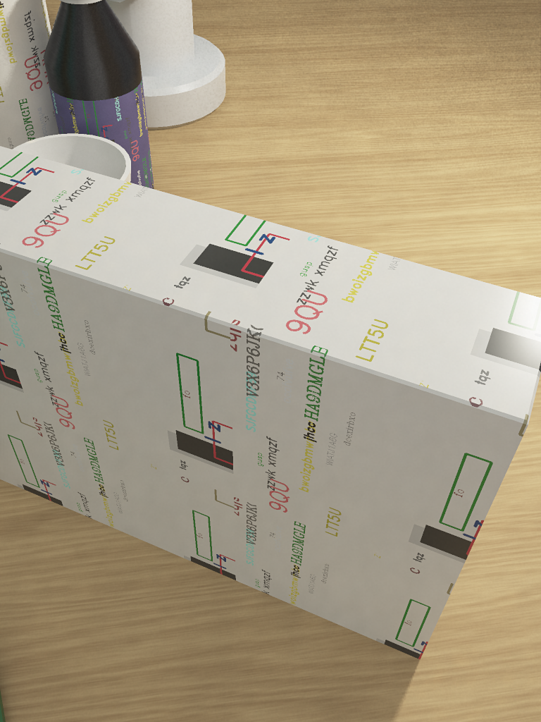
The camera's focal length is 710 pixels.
Operator: Camera-to-point at (258, 569) range in centimetres? Roughly is fine. Number only.
Robot: 31
Operator: Camera-to-point at (470, 253) range in centimetres? Roughly is fine. Number only.
Robot: 50
Operator: Camera-to-point at (471, 553) range in centimetres? Roughly is fine. Number only.
Robot: 34
